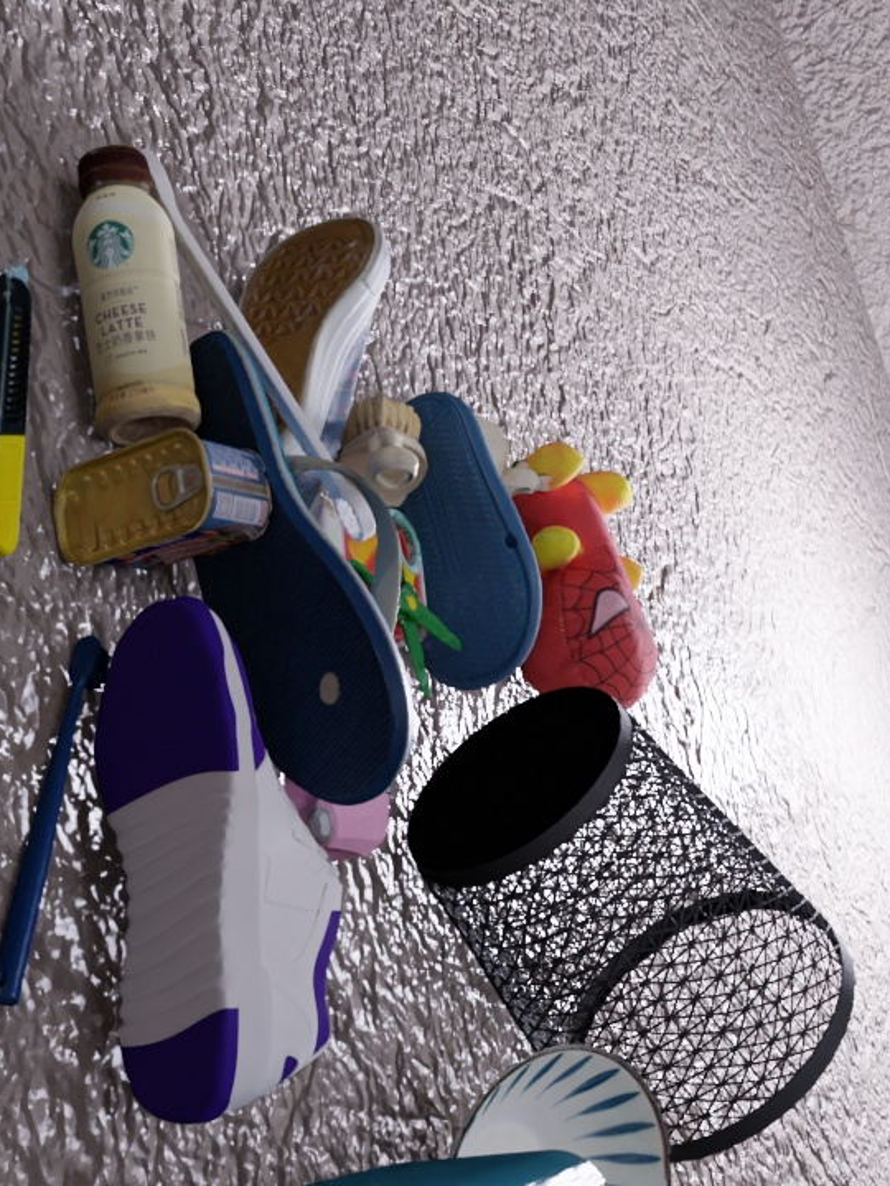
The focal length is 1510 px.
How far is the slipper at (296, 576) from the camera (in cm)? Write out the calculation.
Edges: (191, 345), (380, 792)
Real size across the line of sight: about 26.0 cm
Size in pixels = sqrt((380 - 191)^2 + (792 - 345)^2) = 485 px
Depth = focal length * real size / size in pixels = 1510 * 26.0 / 485 = 80.9 cm
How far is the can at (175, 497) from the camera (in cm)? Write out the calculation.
Edges: (55, 530), (267, 477)
Real size across the line of sight: about 11.2 cm
Size in pixels = sqrt((267 - 55)^2 + (530 - 477)^2) = 219 px
Depth = focal length * real size / size in pixels = 1510 * 11.2 / 219 = 77.2 cm
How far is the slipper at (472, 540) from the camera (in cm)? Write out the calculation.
Edges: (444, 391), (492, 686)
Real size across the line of sight: about 20.6 cm
Size in pixels = sqrt((492 - 444)^2 + (686 - 391)^2) = 299 px
Depth = focal length * real size / size in pixels = 1510 * 20.6 / 299 = 104.0 cm
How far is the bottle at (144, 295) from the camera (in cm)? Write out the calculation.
Edges: (110, 144), (152, 436)
Real size across the line of sight: about 16.3 cm
Size in pixels = sqrt((152 - 110)^2 + (436 - 144)^2) = 295 px
Depth = focal length * real size / size in pixels = 1510 * 16.3 / 295 = 83.4 cm
